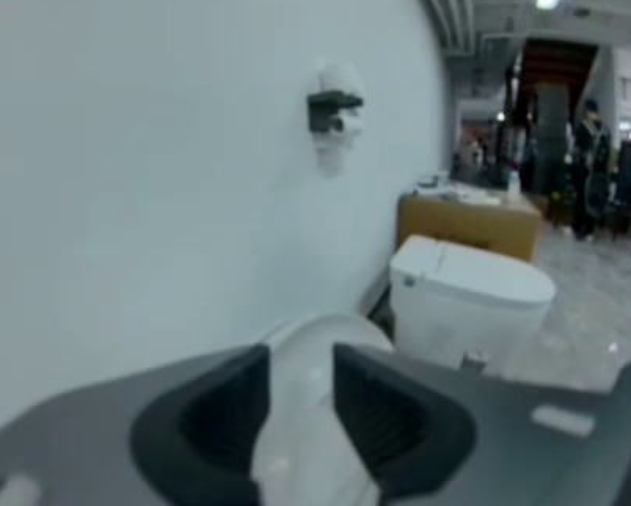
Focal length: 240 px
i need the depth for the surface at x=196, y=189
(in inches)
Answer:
14.5in
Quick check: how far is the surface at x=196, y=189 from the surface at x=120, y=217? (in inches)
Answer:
5.3in
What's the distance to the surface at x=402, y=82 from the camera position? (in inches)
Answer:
45.6in
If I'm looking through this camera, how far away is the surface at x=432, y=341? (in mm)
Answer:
935mm
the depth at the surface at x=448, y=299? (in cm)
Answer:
81.8cm
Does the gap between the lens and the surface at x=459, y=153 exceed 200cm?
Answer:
yes
